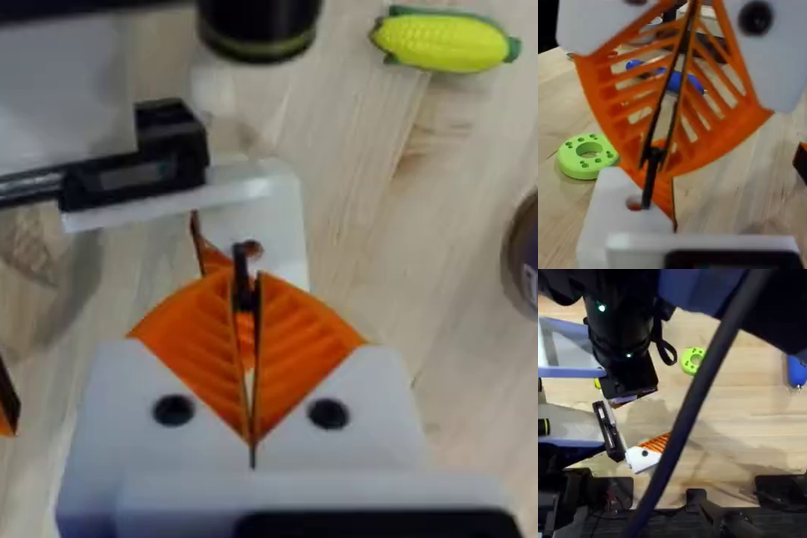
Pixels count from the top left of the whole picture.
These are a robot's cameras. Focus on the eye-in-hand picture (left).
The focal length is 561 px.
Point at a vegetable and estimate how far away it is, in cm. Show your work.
Location: (445, 37)
Edge pixels: (370, 32), (520, 51)
Size in the image = sqrt((520 - 370)^2 + (51 - 32)^2) = 151 px
True size: about 9.4 cm
Distance = focal length * true size / size in the image = 561 * 9.4 / 151 = 34.9 cm
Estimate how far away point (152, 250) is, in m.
0.400
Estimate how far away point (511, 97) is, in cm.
39.5
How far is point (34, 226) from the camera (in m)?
0.380
